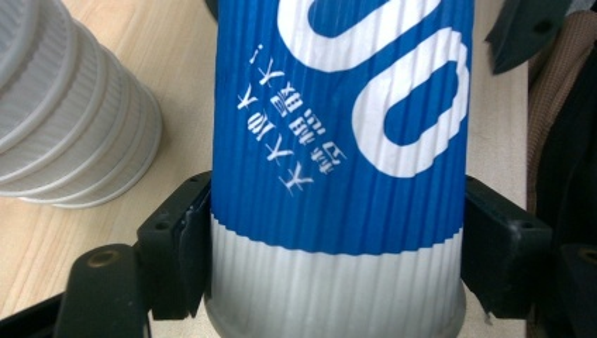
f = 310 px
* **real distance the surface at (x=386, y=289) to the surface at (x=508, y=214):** 3 cm
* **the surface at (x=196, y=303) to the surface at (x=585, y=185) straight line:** 25 cm
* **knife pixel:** not visible
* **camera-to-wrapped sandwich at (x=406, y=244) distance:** wrapped sandwich not visible
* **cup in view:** true
